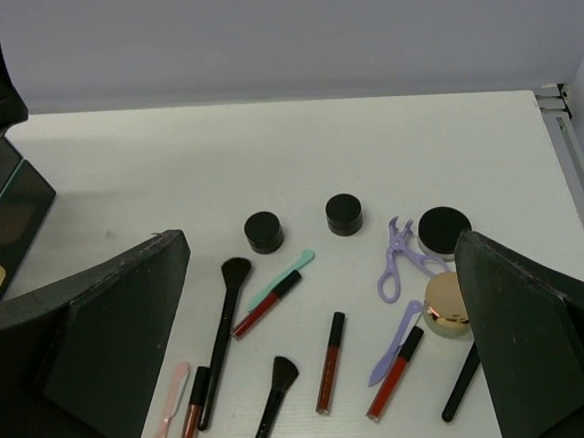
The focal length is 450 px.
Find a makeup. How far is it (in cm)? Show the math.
Pixel: (338, 320)
Edges: (322, 414), (340, 312)
Size in pixels = √((340 − 322)² + (414 − 312)²) = 104 px
Physical size ≈ 10.4 cm
Depth = focal length × physical size / size in pixels = 450 × 10.4 / 104 = 45.0 cm
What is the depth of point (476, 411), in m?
0.43
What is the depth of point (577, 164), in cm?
63.4
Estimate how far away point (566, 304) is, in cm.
8.2
